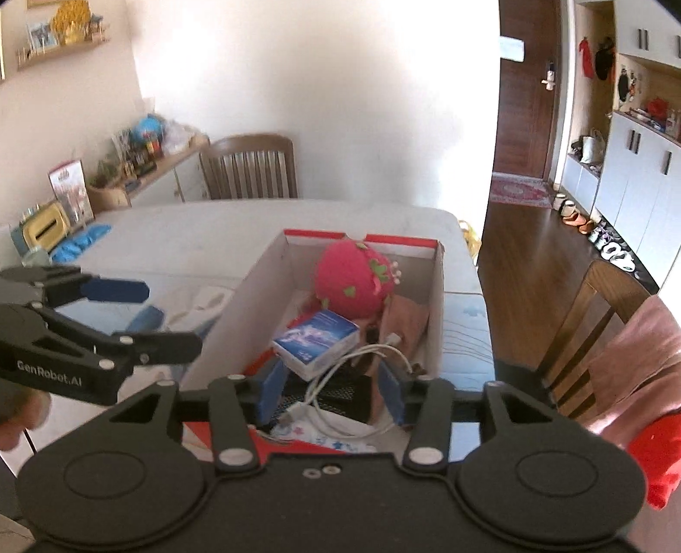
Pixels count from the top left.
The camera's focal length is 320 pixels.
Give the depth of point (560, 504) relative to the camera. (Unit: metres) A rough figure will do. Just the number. 0.03
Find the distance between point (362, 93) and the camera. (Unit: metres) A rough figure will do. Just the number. 1.23
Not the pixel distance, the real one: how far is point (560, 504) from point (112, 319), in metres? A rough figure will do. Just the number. 0.69
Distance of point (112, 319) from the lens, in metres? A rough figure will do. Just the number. 0.52
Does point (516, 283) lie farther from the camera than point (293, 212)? Yes.
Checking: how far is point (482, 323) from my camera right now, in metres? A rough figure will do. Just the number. 0.43
